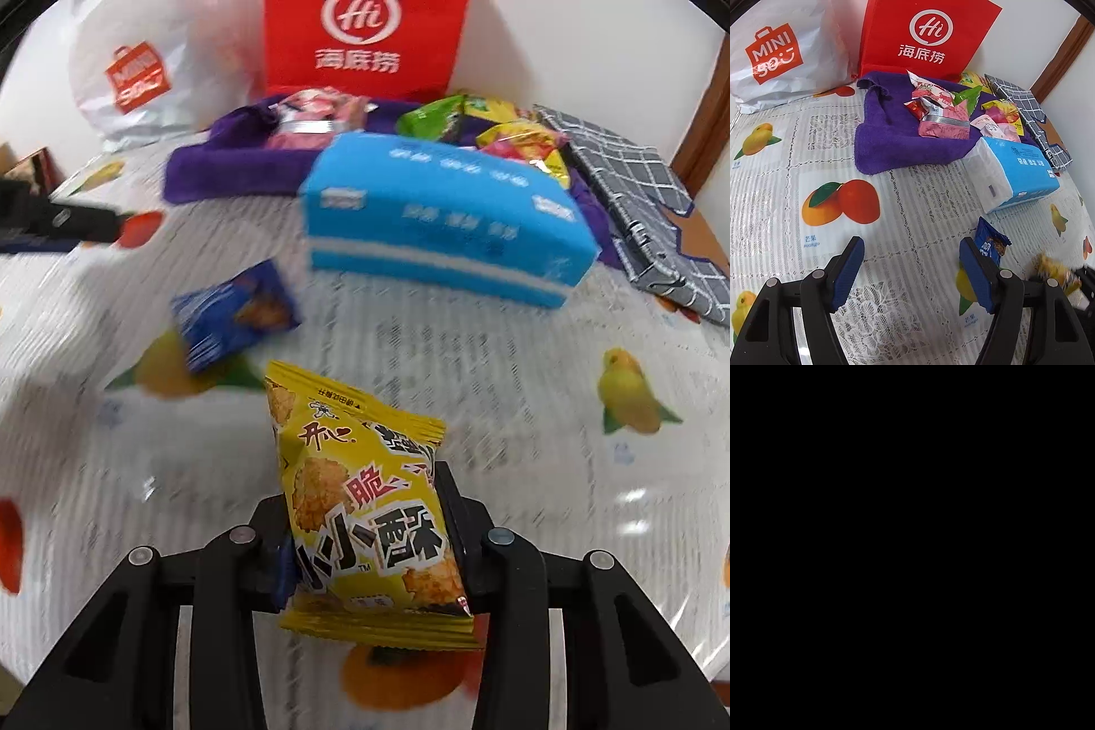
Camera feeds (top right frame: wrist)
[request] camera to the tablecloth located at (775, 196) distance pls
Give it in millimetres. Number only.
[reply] 143
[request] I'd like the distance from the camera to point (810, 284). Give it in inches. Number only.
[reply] 2.3
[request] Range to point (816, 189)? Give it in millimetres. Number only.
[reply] 163
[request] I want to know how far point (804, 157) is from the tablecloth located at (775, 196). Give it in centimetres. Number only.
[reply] 6.1
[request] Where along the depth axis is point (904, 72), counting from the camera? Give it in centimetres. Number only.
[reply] 30.5
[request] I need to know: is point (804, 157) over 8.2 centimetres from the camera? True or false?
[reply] true
